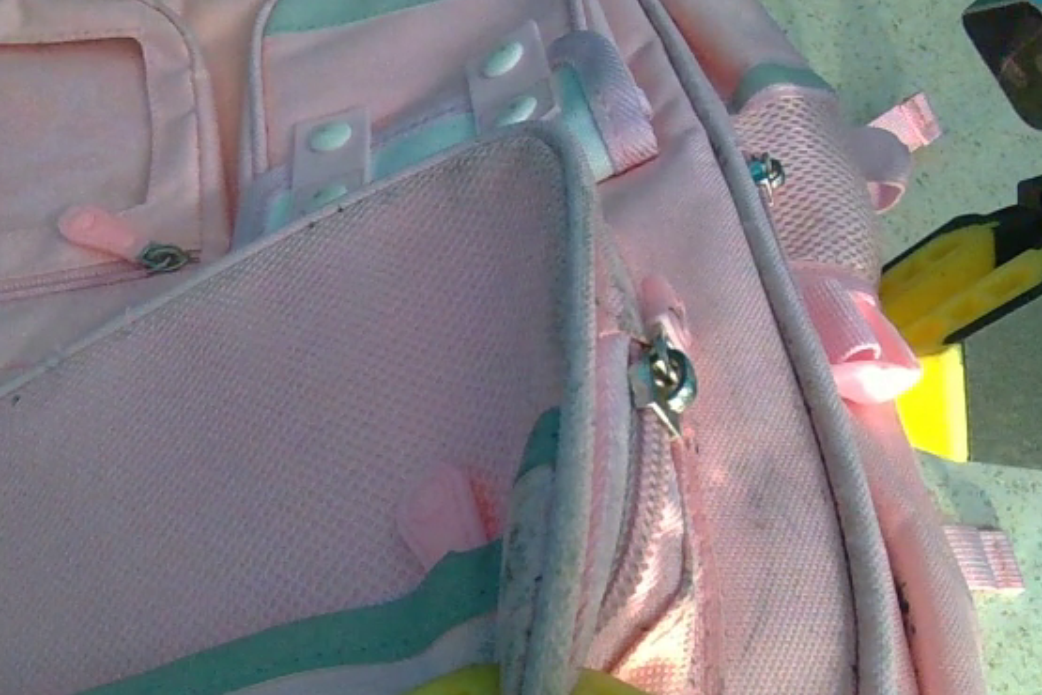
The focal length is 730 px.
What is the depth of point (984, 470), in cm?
31.6
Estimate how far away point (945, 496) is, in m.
0.31
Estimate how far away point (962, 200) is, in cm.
37.4
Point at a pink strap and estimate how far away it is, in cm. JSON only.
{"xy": [982, 551], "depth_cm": 30.2}
